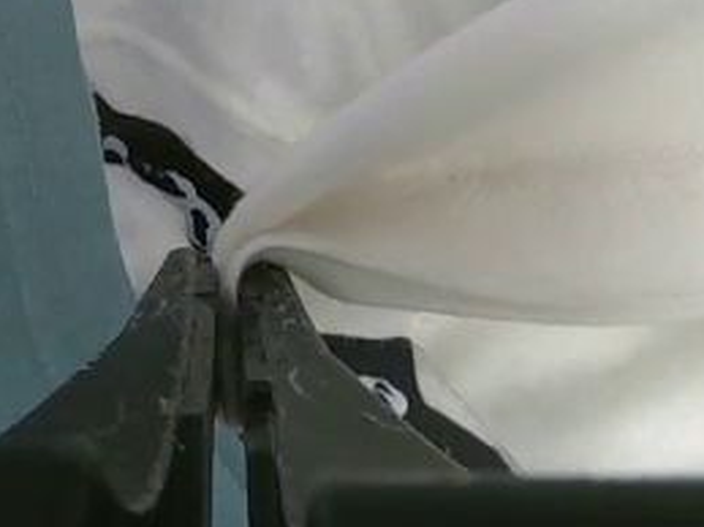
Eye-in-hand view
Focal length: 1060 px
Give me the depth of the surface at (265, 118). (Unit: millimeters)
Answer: 257 millimeters
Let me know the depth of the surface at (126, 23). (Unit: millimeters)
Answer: 275 millimeters
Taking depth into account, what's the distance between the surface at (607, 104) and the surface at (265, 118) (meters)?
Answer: 0.091 meters
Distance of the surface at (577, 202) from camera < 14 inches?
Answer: yes
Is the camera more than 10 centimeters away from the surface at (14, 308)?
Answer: yes
